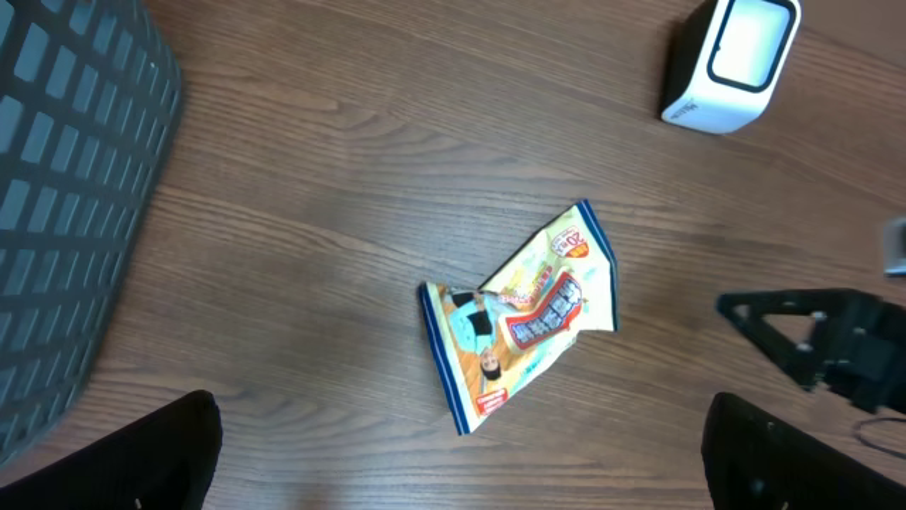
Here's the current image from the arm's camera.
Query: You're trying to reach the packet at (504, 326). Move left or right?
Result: right
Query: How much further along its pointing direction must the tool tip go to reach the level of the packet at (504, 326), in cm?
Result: 28
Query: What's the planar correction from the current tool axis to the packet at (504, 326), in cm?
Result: 5 right; 17 down
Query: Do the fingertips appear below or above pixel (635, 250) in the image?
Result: below
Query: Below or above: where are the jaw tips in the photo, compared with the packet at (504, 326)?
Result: below
